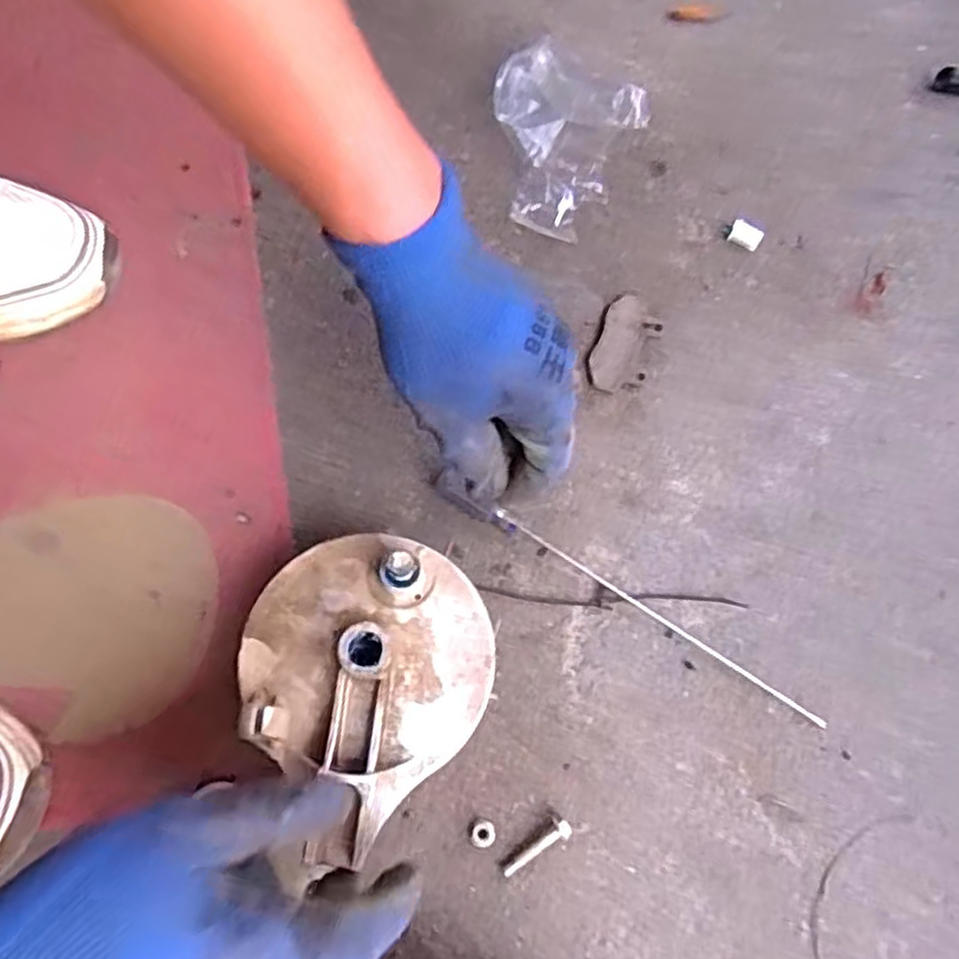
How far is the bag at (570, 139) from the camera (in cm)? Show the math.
Endpoints: (590, 68), (510, 218)
Actual span ≈ 11.8 cm
Span in pixels = √((590 − 510)² + (218 − 68)²) = 170 px
Focal length ≈ 740 px
Depth = focal length × actual span ÷ span in pixels = 740 × 11.8 ÷ 170 = 51.4 cm
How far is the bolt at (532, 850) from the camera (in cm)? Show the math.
Endpoints: (565, 819), (507, 878)
Actual span ≈ 4.2 cm
Span in pixels = √((565 − 507)² + (878 − 819)²) = 83 px
Depth = focal length × actual span ÷ span in pixels = 740 × 4.2 ÷ 83 = 37.4 cm
